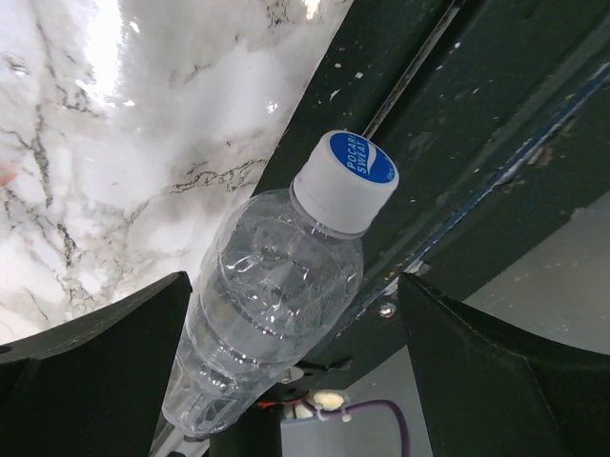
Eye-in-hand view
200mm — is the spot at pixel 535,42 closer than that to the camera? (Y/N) Y
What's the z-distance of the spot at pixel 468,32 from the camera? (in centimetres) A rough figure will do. The spot at pixel 468,32 sits about 12cm away.
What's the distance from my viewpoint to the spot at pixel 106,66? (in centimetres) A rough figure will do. Looks like 12cm.
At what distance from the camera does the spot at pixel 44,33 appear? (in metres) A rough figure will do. Roughly 0.11m from the viewpoint.
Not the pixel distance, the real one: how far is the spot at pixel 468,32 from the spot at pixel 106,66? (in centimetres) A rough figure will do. Somewhere around 12cm.
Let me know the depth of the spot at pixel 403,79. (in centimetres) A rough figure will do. Approximately 13cm.
